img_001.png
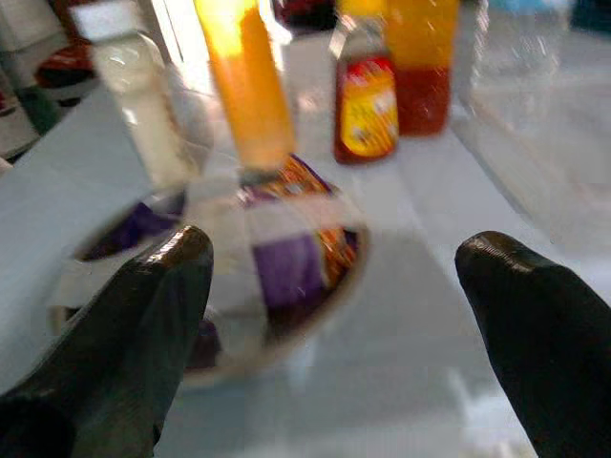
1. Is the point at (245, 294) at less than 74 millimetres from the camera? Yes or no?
no
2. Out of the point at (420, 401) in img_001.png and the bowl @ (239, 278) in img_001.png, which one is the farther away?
the bowl @ (239, 278) in img_001.png
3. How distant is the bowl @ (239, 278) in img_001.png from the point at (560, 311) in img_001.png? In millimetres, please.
130 millimetres
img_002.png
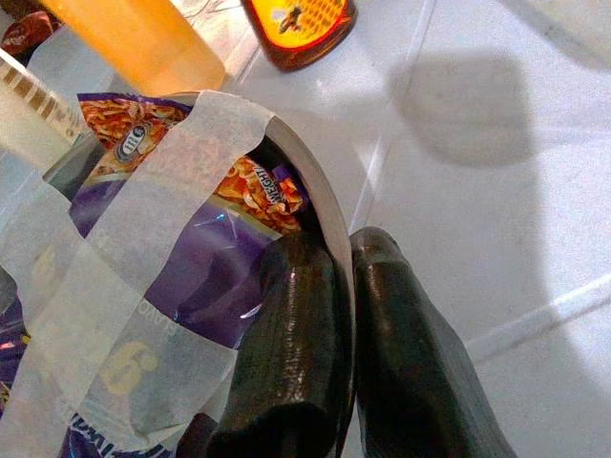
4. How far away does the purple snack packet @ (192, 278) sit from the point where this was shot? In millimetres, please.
102 millimetres
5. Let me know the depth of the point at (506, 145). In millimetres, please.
119 millimetres
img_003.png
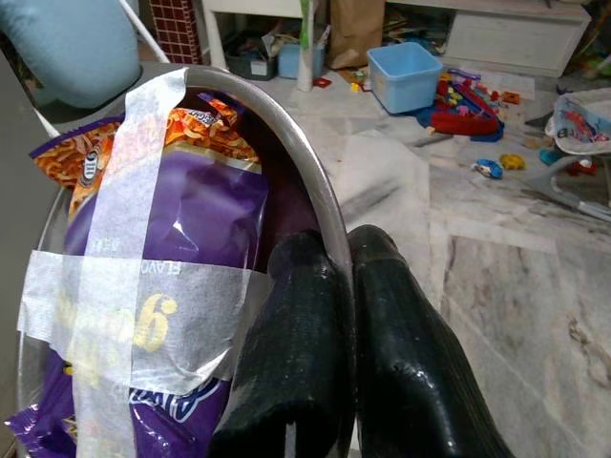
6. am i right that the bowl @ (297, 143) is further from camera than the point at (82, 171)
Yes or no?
no
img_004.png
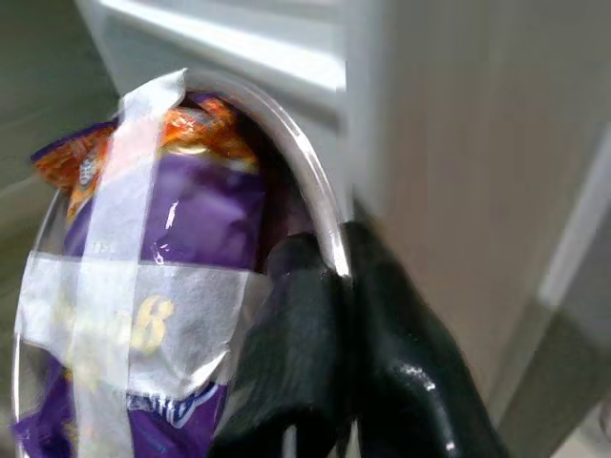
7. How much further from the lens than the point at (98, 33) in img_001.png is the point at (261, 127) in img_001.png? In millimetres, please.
72 millimetres
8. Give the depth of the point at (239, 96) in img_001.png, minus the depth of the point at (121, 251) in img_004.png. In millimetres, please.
182 millimetres
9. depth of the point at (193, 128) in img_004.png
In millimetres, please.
119 millimetres
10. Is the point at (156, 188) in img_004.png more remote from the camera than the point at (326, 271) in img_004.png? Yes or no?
yes
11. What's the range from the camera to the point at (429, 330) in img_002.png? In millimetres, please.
63 millimetres
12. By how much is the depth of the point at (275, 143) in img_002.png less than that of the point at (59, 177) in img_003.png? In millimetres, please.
44 millimetres
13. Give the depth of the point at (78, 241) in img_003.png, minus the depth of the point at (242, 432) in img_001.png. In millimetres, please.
-23 millimetres
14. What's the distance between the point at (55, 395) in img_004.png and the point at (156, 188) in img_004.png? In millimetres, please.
83 millimetres
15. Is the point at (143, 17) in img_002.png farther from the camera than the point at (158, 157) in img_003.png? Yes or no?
yes
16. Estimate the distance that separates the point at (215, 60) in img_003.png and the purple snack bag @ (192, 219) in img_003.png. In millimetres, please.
1773 millimetres
